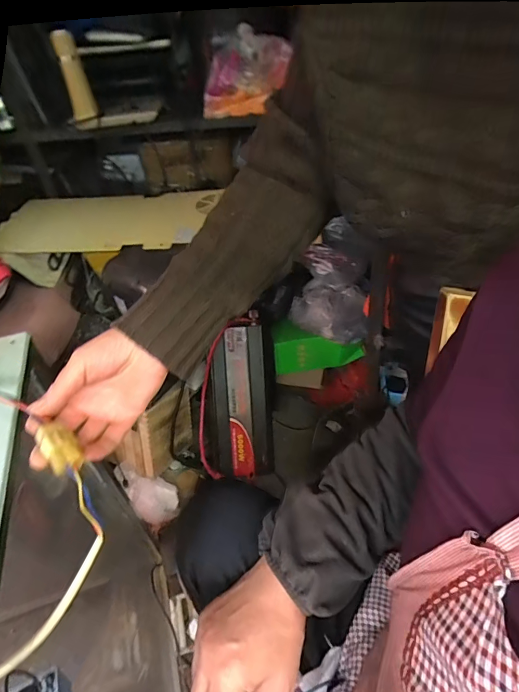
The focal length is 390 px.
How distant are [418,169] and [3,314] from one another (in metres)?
1.111

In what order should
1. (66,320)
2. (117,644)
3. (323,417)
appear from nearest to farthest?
(117,644) → (66,320) → (323,417)

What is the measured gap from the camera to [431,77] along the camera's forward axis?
0.307m

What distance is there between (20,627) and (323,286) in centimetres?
117.7

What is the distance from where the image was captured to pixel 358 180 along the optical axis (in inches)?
14.21

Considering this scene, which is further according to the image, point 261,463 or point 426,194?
point 261,463

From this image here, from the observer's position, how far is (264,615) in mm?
349

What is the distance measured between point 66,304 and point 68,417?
88.0cm

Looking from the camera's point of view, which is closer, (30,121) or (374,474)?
(374,474)

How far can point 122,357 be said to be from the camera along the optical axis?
34.4 cm

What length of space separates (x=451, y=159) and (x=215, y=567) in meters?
0.453

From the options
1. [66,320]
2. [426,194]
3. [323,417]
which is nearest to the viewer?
[426,194]

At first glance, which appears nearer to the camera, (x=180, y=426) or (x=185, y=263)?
(x=185, y=263)

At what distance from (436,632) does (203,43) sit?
141.7cm

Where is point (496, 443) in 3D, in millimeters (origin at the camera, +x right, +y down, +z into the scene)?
(124, 51, 205)

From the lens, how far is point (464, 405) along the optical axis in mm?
242

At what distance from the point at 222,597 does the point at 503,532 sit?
0.295 meters

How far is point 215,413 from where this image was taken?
116.9 centimetres

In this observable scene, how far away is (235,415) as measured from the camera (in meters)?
1.133

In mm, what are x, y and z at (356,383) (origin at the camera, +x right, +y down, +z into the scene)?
(346, 135, 1402)

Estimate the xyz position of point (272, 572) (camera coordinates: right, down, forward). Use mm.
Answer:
(12, 216, 375)

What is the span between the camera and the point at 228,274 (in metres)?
0.375

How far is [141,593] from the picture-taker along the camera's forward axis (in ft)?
3.268
